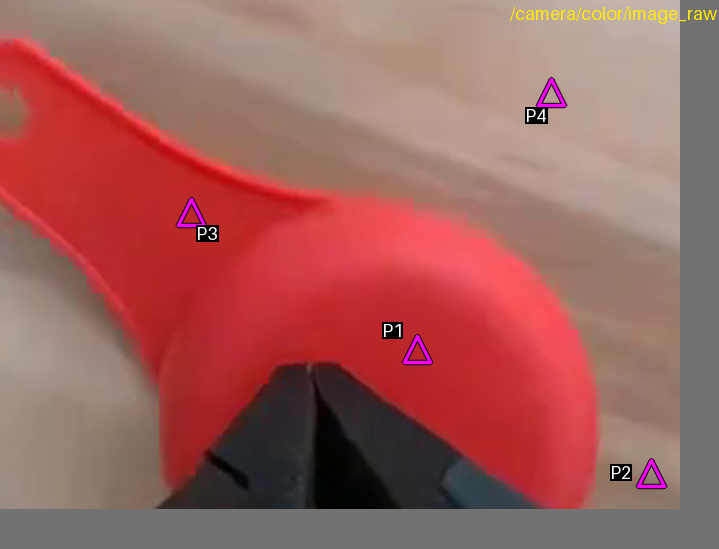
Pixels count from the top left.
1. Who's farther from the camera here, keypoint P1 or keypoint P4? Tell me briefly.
I think keypoint P4.
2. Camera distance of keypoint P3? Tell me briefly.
The depth is 15.1 centimetres.
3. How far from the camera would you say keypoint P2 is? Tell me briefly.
It's about 16.6 centimetres away.
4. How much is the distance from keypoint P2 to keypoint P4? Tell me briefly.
Best guess: 8.4 centimetres.
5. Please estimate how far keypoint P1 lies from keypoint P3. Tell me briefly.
Looks like 5.4 centimetres.
